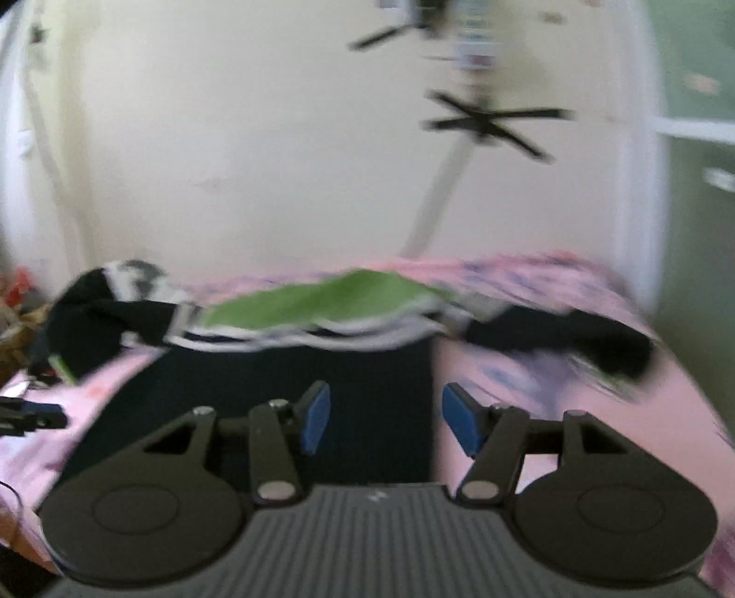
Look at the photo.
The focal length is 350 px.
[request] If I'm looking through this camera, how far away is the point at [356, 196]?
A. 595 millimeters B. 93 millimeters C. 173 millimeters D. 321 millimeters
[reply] A
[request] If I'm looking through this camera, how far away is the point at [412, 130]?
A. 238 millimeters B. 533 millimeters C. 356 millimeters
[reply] B
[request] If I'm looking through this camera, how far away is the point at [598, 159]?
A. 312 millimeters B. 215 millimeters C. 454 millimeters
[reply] C
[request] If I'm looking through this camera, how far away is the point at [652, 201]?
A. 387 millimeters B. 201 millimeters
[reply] A
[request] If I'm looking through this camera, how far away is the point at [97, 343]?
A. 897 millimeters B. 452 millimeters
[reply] B
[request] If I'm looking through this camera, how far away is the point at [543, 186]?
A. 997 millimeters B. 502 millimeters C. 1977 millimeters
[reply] B
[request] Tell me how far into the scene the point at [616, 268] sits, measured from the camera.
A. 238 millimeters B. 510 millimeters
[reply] B
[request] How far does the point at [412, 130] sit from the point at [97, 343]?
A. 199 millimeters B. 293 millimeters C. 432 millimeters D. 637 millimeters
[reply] D
